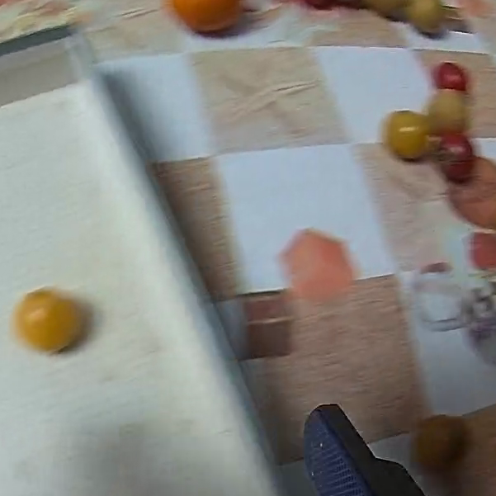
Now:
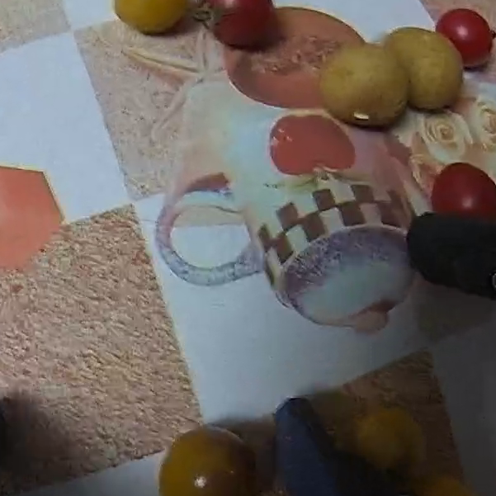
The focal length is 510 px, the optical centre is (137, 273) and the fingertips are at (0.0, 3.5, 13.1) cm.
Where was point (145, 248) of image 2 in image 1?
[403, 303]
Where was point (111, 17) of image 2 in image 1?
[375, 140]
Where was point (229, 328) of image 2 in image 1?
[445, 359]
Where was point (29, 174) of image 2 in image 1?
[335, 241]
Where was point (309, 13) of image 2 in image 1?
[487, 162]
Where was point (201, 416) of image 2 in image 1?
[429, 412]
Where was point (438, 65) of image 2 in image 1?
out of view
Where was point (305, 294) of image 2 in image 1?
[484, 343]
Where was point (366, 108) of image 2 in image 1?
out of view
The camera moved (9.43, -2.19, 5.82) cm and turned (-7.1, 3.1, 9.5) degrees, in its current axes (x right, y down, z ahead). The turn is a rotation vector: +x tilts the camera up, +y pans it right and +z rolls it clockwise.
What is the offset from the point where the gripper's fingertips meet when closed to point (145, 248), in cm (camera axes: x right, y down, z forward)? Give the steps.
Same point in image 1: (403, 303)
Lens distortion: too large to triangulate
Depth ≈ 13.3 cm
Right of the camera = (x − centre x) × depth / focal length = (145 − 137) × 13.3 / 510 = 0.2 cm
Down from the camera = (y − centre y) × depth / focal length = (248 − 273) × 13.3 / 510 = -0.7 cm
From the fingertips = (right, down, depth) − fingertips = (0.2, -0.7, 13.3) − (0.0, 3.5, 13.1) = (0.2, -4.2, 0.2) cm
Between the fingers? no
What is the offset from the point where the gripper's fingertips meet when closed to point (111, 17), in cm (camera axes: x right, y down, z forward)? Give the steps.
Same point in image 1: (375, 140)
Lens distortion: too large to triangulate
Depth ≈ 15.2 cm
Right of the camera ≈ -0.9 cm
Down from the camera ≈ -8.4 cm
From the fingertips = (right, down, depth) − fingertips = (-0.9, -8.4, 15.2) − (0.0, 3.5, 13.1) = (-0.9, -11.9, 2.1) cm
Between the fingers? no
